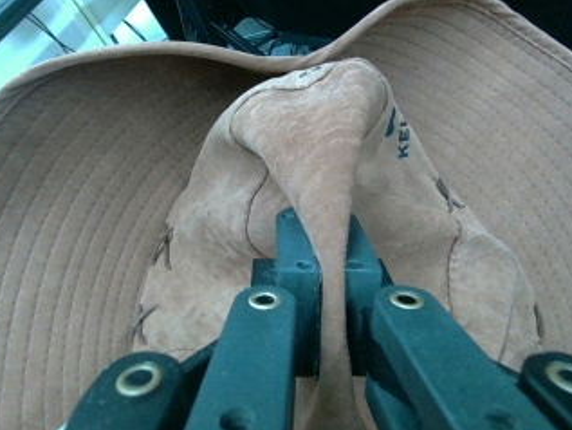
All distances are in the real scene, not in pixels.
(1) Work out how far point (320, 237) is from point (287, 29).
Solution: 159.6 centimeters.
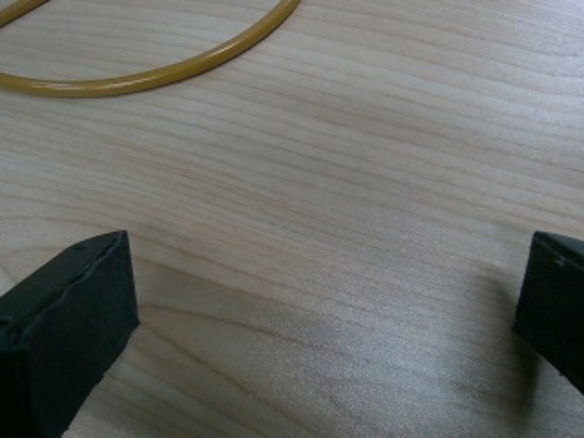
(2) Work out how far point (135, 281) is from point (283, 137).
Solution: 7.5 centimeters.
